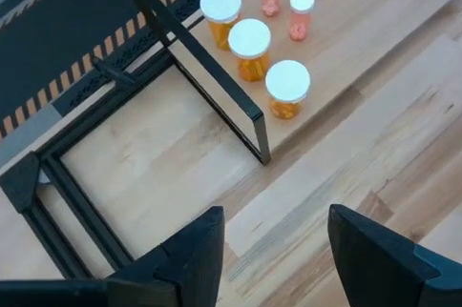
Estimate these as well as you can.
Left/right offset of the round white cap near (287, 77) with respect to the end effector? -> Right: 0.030 meters
From where the fingers are now, what move reaches the small pale bottle near (304, 10)? Give all three directions. -> Right: 0.052 meters, up: 0.101 meters, forward: 0.277 meters
How should the TCP move vertically in its camera image, up or down, to point straight at the round white cap near (287, 77)? -> Up
Along the tool's pointing axis, how far past the tip is the round white cap near (287, 77)? -> Roughly 0.232 meters
